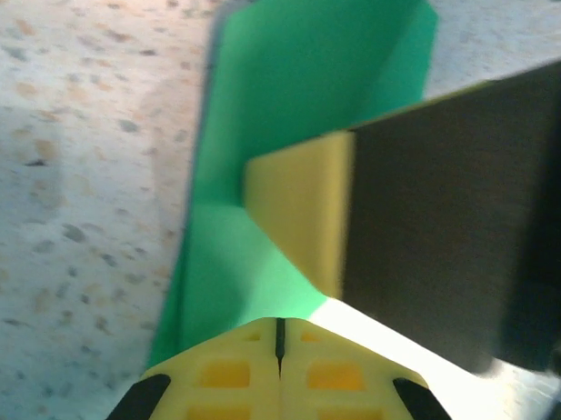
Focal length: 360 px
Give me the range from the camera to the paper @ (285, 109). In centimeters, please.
About 10.8 cm from the camera.

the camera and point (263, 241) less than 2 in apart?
no

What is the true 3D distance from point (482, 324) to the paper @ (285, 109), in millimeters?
Around 76 mm.

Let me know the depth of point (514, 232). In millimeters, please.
Its depth is about 59 mm.

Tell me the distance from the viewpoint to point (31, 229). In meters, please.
0.070 m or so.

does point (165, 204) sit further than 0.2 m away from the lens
no

